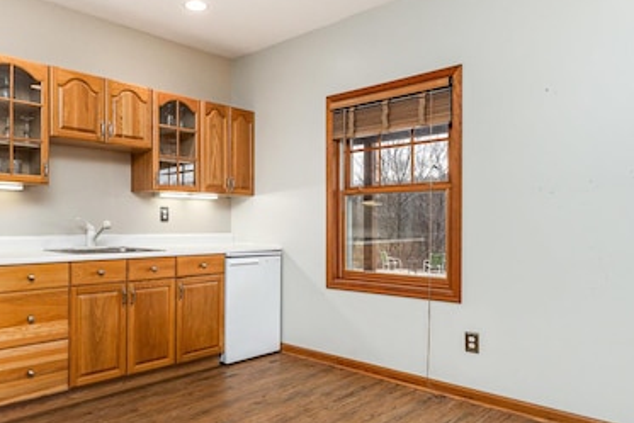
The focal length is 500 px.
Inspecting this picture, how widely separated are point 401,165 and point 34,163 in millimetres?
2501

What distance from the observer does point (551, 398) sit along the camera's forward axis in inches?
118

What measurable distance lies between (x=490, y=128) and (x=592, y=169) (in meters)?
0.60

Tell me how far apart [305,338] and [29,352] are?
216 centimetres

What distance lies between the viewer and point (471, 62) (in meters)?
3.34

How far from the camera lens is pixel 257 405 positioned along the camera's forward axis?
9.82 feet

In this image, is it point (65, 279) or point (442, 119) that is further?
point (442, 119)

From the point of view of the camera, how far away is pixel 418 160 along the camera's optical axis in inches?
142

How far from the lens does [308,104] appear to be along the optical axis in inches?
164

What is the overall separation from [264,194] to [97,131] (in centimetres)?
161

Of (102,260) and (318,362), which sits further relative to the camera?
(318,362)

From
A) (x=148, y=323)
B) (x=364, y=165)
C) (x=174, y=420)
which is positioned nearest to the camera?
(x=174, y=420)

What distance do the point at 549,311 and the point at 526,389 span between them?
0.49 meters

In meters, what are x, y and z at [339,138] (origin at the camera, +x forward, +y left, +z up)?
(3.99, -0.15, 0.57)

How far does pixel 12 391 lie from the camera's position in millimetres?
2504

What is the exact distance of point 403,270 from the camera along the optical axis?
145 inches

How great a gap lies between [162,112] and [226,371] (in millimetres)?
2035

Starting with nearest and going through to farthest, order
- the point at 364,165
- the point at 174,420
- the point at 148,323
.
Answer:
1. the point at 174,420
2. the point at 148,323
3. the point at 364,165

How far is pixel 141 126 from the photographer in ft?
11.7

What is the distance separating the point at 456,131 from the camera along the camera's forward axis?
133 inches

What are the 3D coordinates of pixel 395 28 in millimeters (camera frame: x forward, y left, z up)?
(3682, -521, 1288)

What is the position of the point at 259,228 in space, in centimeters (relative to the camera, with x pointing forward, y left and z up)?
(448, 54, -16)

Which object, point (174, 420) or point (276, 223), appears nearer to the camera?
point (174, 420)
